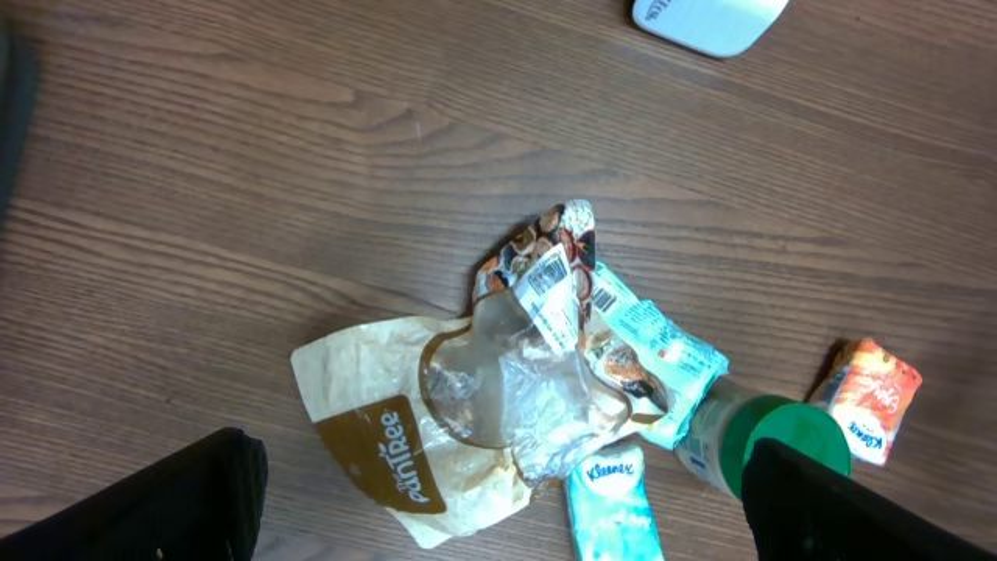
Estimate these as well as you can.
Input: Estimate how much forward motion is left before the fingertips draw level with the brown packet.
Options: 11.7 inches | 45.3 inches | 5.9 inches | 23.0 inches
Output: 5.9 inches
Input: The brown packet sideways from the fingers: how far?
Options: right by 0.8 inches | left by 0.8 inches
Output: left by 0.8 inches
